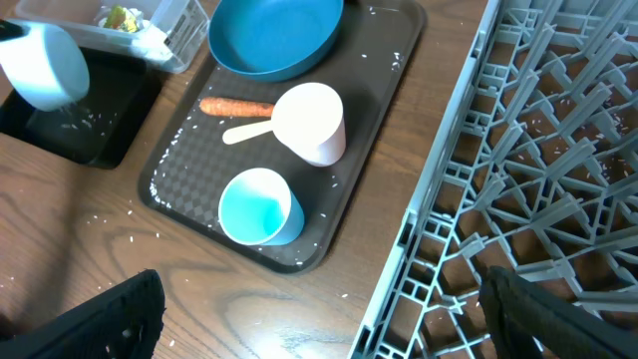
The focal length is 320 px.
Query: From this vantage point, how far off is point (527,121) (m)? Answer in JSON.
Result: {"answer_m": 0.355}
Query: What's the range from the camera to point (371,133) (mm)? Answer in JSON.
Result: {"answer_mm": 402}
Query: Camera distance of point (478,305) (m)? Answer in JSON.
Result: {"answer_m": 0.311}
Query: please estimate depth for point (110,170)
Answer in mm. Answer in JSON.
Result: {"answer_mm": 497}
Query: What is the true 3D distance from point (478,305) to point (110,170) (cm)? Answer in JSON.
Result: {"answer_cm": 52.9}
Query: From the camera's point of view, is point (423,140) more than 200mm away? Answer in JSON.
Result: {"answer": true}
